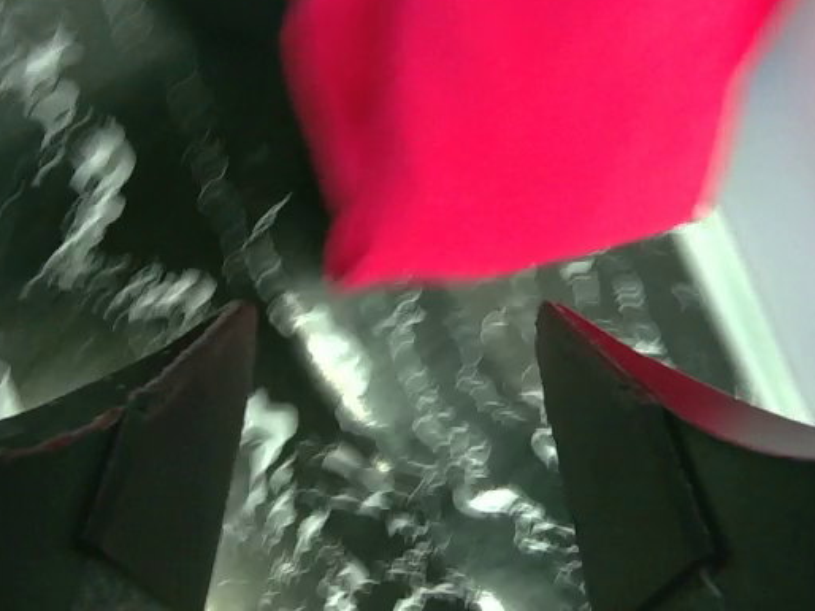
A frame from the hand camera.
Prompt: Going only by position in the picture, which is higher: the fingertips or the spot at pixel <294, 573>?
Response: The fingertips.

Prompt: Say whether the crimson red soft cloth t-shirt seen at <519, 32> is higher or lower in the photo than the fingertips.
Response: Higher.

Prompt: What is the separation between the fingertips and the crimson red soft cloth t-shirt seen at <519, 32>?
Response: 14.6 centimetres.

